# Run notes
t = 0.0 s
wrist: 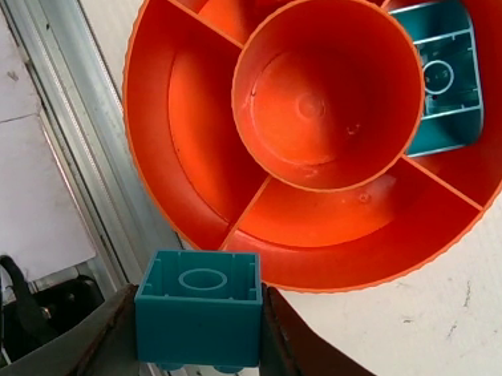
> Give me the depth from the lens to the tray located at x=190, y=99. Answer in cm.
It's 25.1 cm away.
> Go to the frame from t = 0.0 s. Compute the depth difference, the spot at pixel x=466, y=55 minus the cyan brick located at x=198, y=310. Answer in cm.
The gap is 8.8 cm.
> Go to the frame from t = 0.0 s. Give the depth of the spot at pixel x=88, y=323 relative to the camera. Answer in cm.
Close to 10.6 cm.
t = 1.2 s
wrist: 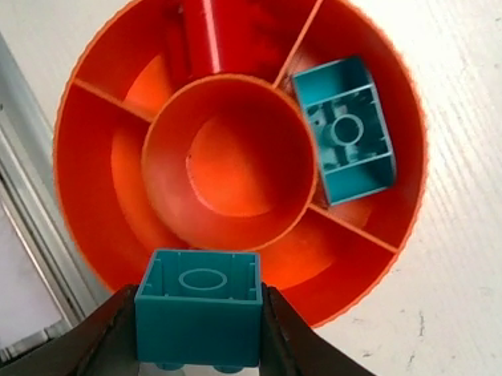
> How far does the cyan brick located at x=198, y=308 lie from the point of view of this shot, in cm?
Somewhere near 12.8 cm.
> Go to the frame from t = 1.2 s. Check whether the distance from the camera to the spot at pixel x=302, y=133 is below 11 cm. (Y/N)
N.
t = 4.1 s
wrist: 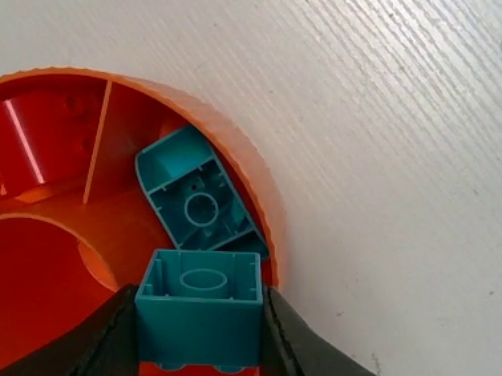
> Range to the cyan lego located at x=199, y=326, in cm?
Maybe 13.0 cm.
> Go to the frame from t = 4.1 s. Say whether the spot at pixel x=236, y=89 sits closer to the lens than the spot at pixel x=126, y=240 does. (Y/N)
N.
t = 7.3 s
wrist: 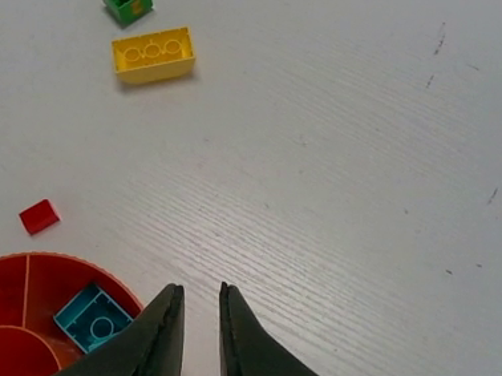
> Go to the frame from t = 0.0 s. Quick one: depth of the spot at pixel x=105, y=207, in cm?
About 30.3 cm from the camera.
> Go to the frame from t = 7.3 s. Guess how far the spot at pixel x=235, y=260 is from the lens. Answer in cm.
36.9 cm, roughly.
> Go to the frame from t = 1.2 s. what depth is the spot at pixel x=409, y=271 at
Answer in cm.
30.0 cm or so.
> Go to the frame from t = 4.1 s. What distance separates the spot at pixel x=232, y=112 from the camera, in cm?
Estimated at 25.7 cm.
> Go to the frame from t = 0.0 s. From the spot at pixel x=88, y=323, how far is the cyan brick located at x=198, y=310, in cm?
That's roughly 3.1 cm.
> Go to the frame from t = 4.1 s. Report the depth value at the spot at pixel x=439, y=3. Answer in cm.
I'd say 23.9 cm.
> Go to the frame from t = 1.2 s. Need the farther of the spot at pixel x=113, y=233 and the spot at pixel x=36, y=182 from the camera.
Looks like the spot at pixel x=36, y=182.
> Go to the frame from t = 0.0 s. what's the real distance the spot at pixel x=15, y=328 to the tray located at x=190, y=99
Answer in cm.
Estimated: 18.4 cm.
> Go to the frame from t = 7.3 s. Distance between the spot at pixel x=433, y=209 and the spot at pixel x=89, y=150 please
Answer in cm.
I'd say 26.3 cm.
